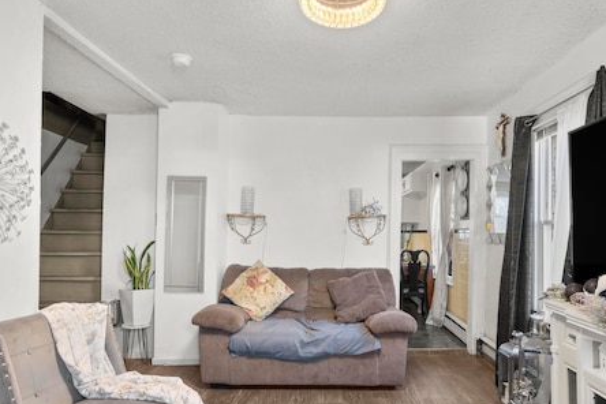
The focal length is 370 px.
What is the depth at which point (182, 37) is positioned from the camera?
2.57 metres

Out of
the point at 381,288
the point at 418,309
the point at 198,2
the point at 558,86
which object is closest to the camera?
the point at 198,2

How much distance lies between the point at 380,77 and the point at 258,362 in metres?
2.52

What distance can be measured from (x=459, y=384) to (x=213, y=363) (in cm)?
208

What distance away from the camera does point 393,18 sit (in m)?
2.22

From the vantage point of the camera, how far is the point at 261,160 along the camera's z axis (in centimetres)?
412

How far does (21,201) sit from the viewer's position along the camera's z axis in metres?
2.01

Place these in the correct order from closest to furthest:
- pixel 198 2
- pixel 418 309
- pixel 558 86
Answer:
1. pixel 198 2
2. pixel 558 86
3. pixel 418 309

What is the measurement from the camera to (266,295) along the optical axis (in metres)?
3.49

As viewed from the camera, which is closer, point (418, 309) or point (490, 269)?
point (490, 269)

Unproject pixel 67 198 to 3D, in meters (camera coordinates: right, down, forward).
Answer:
(-2.50, -0.02, 4.18)

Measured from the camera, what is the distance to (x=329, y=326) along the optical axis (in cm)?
314

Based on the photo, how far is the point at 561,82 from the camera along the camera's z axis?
2.61 metres

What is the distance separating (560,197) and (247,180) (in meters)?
2.89

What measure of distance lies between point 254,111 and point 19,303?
2.68 meters

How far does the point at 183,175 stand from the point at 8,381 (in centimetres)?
240

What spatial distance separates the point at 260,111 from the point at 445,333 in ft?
11.6

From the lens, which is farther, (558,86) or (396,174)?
(396,174)

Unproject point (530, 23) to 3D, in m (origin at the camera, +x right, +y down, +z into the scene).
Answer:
(1.37, -1.06, 2.24)

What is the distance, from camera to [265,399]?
2.81 m

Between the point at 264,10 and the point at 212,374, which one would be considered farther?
the point at 212,374

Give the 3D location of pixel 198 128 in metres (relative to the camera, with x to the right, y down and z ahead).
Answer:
(-1.01, -0.70, 3.79)

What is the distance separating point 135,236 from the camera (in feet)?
12.9
